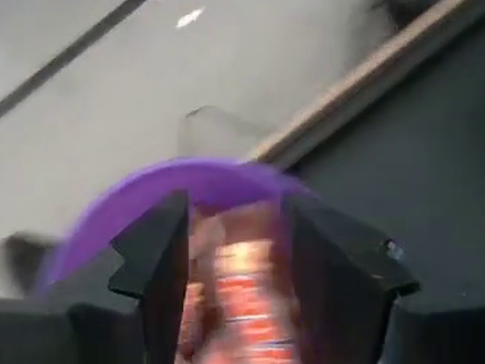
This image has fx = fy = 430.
Straight-line range from the fingertips to the purple bucket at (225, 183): 90 mm.
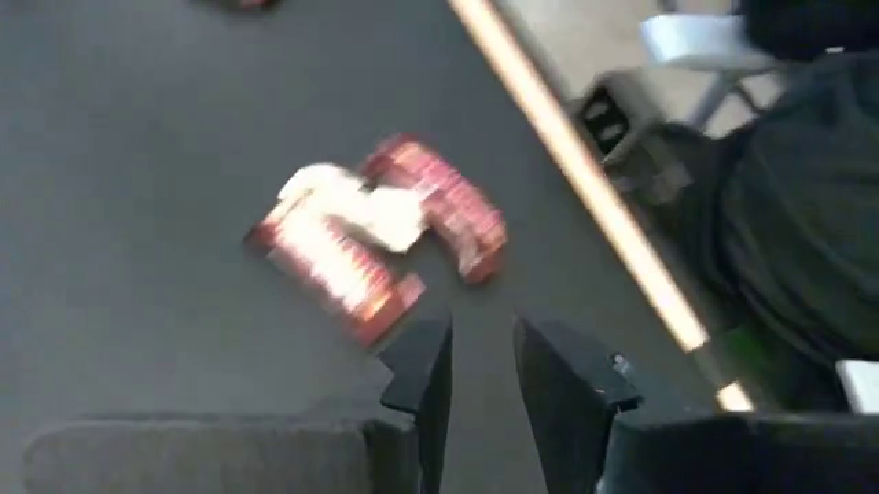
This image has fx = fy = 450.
Straight-line range from the fingertips to the brown PayDay bar at (404, 163): 154 mm.
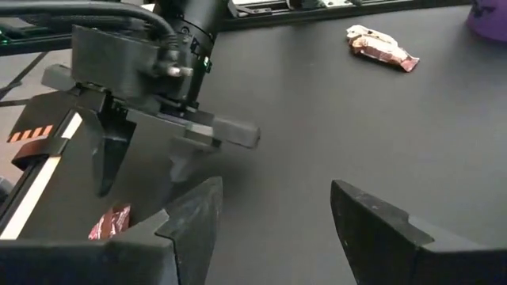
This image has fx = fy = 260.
Straight-line range from the fingertips to the white bar at (13, 229): 274 mm.
